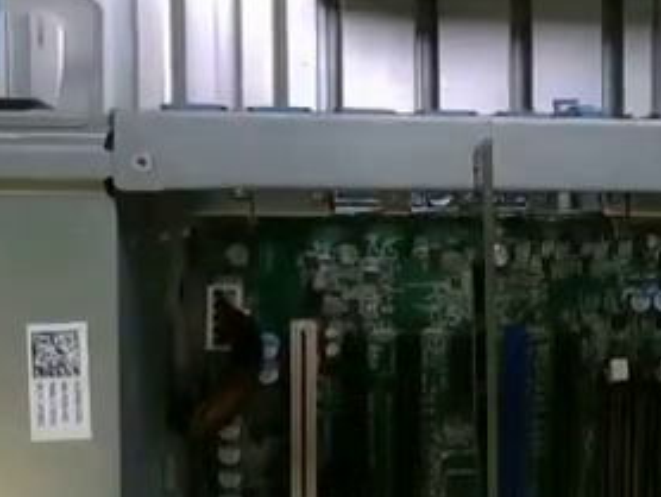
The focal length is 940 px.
Question: What's the distance to the spot at (605, 398) from the camera position? Reply in plain English.
Answer: Close to 37.0 cm.

Question: What's the distance to the spot at (624, 243) from the camera position? Reply in plain English.
Answer: Close to 37.0 cm.

Question: What's the distance to the spot at (619, 179) from the camera position? Reply in plain English.
Answer: Close to 21.4 cm.

Question: What's the distance to the spot at (324, 296) from the camera position? Reply in plain English.
Answer: Close to 36.5 cm.

Question: What's the distance to the spot at (177, 372) from the camera position? Reply in plain English.
Answer: Close to 33.1 cm.

Question: What's the distance to the spot at (20, 445) from the camera position? Reply in plain English.
Answer: Close to 21.2 cm.

Question: Could you work out the distance between the spot at (324, 296) and the spot at (624, 243)? Reply in plain English.
Answer: The distance is about 12.2 cm.

Question: Is the spot at (426, 443) nearer than 90 cm to the camera or not? Write 1 for yes and 0 for no.
Answer: 1

